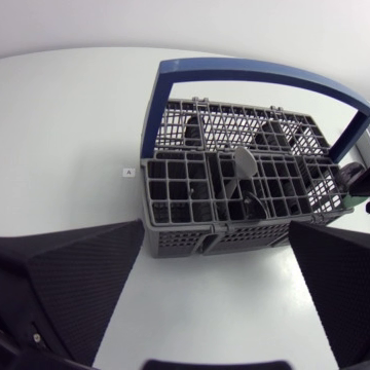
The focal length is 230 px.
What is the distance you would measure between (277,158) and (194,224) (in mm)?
115

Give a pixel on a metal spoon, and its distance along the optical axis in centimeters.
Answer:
[243, 164], 19.8 centimeters

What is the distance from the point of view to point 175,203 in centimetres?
18.6

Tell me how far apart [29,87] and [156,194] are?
430 millimetres

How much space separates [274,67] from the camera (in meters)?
0.14

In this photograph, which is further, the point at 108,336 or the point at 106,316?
the point at 108,336

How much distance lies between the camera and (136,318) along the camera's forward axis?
0.23 m

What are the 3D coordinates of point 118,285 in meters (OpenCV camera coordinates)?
(-0.028, 0.041, 0.088)

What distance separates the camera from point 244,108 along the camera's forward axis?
0.26 metres

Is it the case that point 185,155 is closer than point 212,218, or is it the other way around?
point 212,218

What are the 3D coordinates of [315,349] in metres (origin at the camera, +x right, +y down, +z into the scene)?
(0.167, 0.236, 0.225)

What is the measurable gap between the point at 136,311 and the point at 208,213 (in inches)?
6.12

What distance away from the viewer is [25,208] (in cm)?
27.4

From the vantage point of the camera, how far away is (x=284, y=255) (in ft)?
0.97

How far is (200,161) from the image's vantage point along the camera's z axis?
0.672 ft

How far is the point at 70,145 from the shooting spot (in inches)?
13.28

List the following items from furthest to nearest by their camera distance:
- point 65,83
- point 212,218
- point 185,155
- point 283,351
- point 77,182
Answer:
point 65,83, point 77,182, point 283,351, point 185,155, point 212,218

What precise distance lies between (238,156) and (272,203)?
5.2cm
